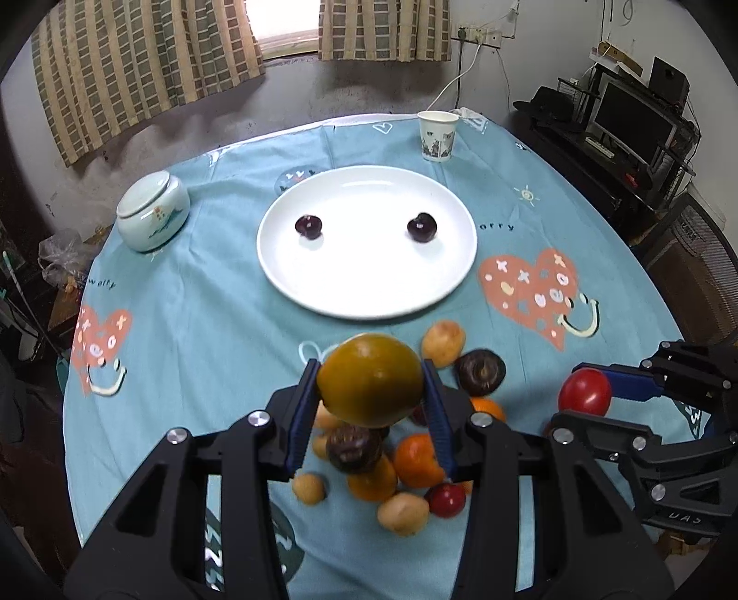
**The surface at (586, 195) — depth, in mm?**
approximately 797 millimetres

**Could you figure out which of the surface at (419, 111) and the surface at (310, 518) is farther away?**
the surface at (419, 111)

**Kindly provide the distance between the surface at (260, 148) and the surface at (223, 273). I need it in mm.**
approximately 323 millimetres

